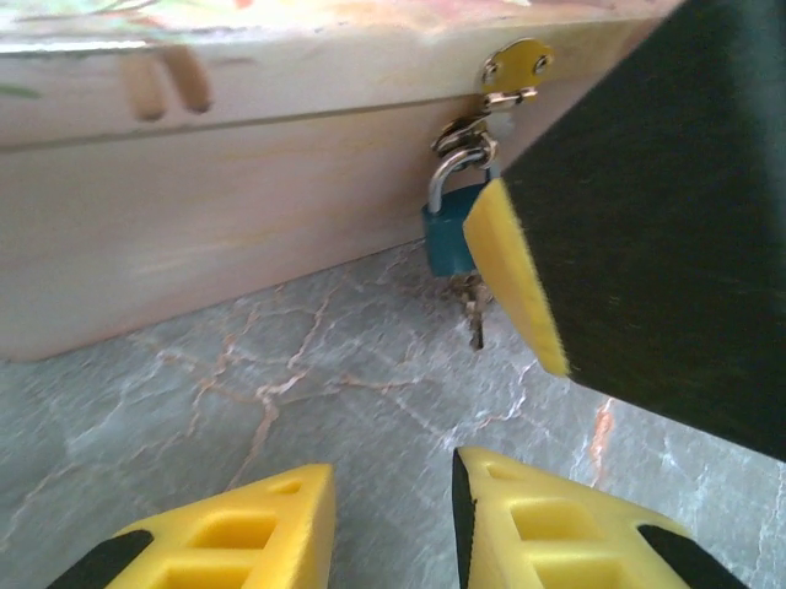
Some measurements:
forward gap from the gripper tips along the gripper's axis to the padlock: 0.058 metres
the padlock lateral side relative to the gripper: Right
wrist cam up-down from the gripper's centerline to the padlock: Up: 0.036 metres
